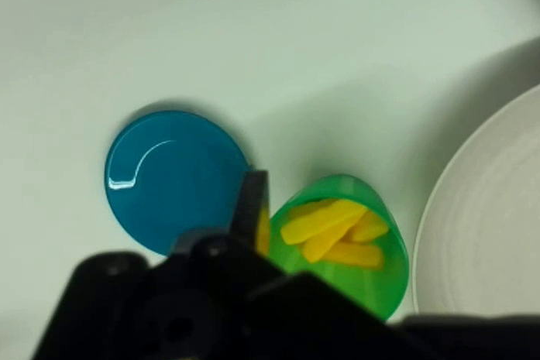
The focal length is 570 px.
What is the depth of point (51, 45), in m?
0.364
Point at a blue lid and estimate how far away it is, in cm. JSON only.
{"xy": [177, 166], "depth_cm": 36.1}
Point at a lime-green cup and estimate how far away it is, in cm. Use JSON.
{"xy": [373, 286], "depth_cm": 29.0}
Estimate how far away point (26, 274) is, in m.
0.400
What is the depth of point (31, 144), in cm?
38.0
